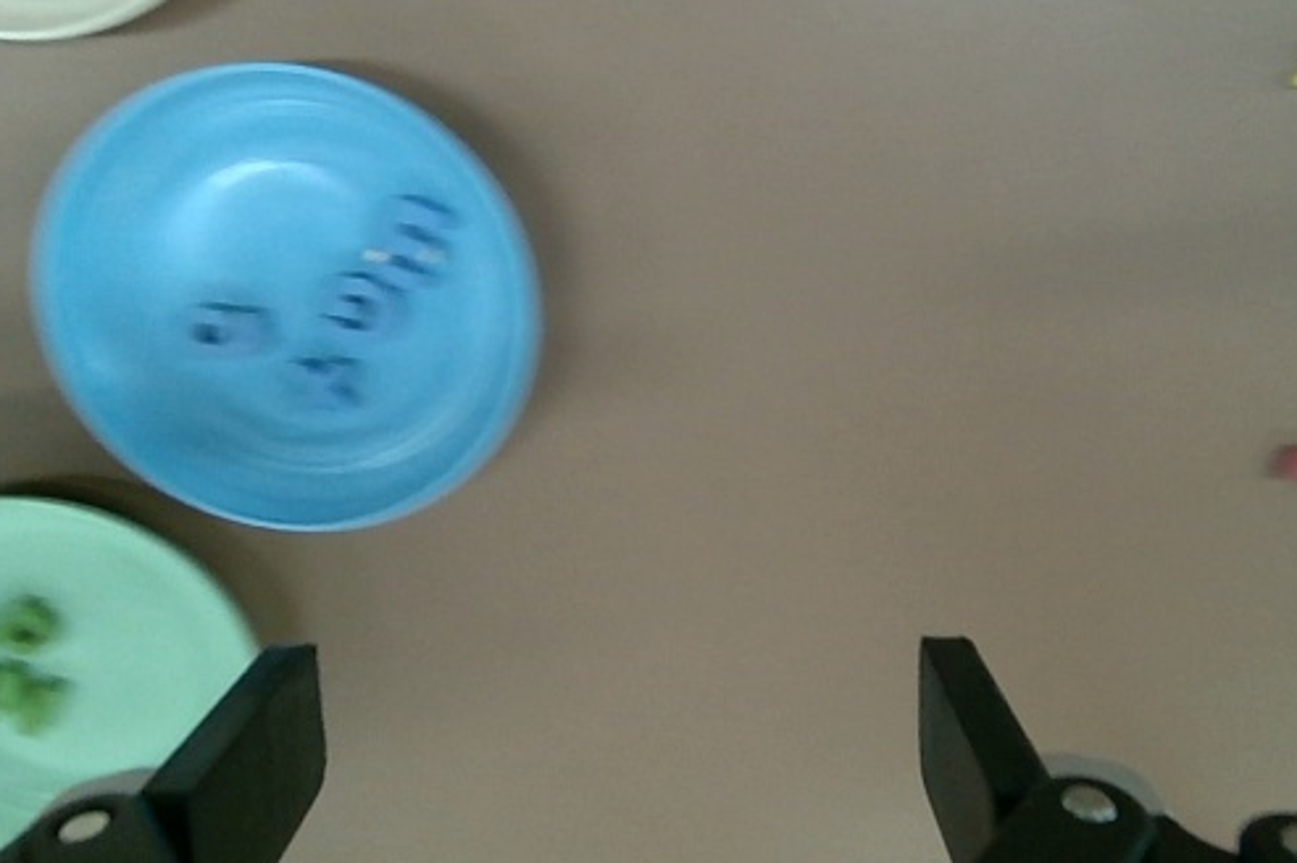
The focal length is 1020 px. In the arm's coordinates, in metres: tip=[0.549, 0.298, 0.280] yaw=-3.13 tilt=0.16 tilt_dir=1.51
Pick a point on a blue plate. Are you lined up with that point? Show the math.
Blue plate: pixel (288, 298)
Where the gripper would land: (661, 250)
Offset right in the image ~ -0.160 m
Offset up in the image ~ -0.017 m
Image right, in the arm's axes = (cos(yaw), sin(yaw)) = (cos(-3.13), sin(-3.13)) = (-1.000, -0.012)
Image up, in the arm's axes = (-sin(yaw), cos(yaw)) = (0.012, -1.000)
Move = offset right * image right + offset up * image up = -0.160 * (-1.000, -0.012) + (-0.017) * (0.012, -1.000) = (0.160, 0.019) m
Goal = tip + move = (0.549, 0.298) + (0.160, 0.019) = (0.709, 0.317) m
Length of the move = sqrt(0.160**2 + 0.019**2) = 0.161 m
Lined up (within 0.02 m)? 0.161 >= 0.02, so no
